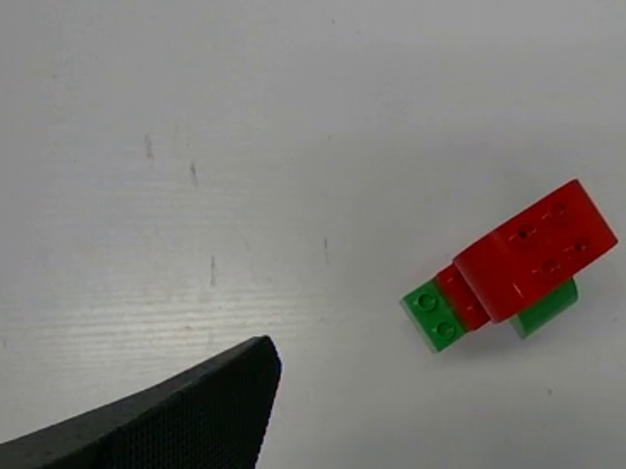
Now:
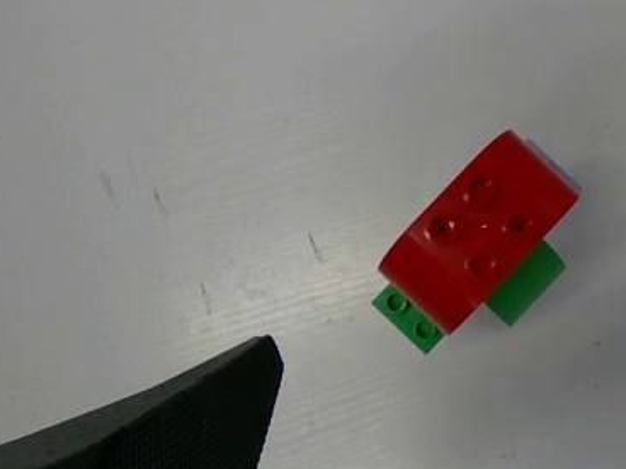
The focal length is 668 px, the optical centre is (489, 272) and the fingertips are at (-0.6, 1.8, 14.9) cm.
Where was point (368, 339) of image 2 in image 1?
[356, 343]
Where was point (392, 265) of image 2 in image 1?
[466, 258]
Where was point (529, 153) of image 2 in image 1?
[590, 200]
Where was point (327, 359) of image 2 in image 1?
[313, 353]
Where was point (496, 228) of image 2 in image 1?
[563, 245]
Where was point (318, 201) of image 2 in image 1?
[340, 213]
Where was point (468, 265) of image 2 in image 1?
[538, 266]
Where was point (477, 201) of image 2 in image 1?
[553, 221]
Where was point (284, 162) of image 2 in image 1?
[319, 172]
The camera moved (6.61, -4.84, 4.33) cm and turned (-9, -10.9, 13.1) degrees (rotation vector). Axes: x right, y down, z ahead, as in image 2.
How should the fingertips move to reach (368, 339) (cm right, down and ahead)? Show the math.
Match in image 1: (356, 343)
Lens distortion: small
Corrected for the turn = (356, 343) rotated by (9, 10.9, -13.1) degrees = (492, 251)
Shift in x = 492 - 368 = 124 px
Pixels from centre = 492 - 489 = 3 px
Depth = (focal length * move right - pixels from centre * move ahead) / shift = (668 * 6.61 - 3 * 4.33) / 124 = (4415.48 - 12.99) / 124 = 4402.49 / 124 = 35.5 cm
Right of the camera = (x - centre x) * depth / focal length = (368 - 489) * 35.5 / 668 = -6.4 cm
Down from the camera = (y - centre y) * depth / focal length = (339 - 272) * 35.5 / 668 = 3.6 cm
Offset = (right, down, depth) - fingertips = (-6.4, 3.6, 35.5) - (-0.6, 1.8, 14.9) = (-5.8, 1.8, 20.6) cm
Between the fingers? no
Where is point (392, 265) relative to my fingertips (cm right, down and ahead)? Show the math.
Match in image 1: (466, 258)
Lens distortion: small
Corrected for the turn = (466, 258) rotated by (9, 10.9, -13.1) degrees = (579, 143)
Shift in x = 579 - 392 = 187 px
Pixels from centre = 579 - 489 = 90 px
Depth = (focal length * move right - pixels from centre * move ahead) / shift = (668 * 6.61 - 90 * 4.33) / 187 = (4415.48 - 389.7) / 187 = 4025.78 / 187 = 21.5 cm
Right of the camera = (x - centre x) * depth / focal length = (392 - 489) * 21.5 / 668 = -3.1 cm
Down from the camera = (y - centre y) * depth / focal length = (265 - 272) * 21.5 / 668 = -0.2 cm
Offset = (right, down, depth) - fingertips = (-3.1, -0.2, 21.5) - (-0.6, 1.8, 14.9) = (-2.5, -2.0, 6.6) cm
Between the fingers? no
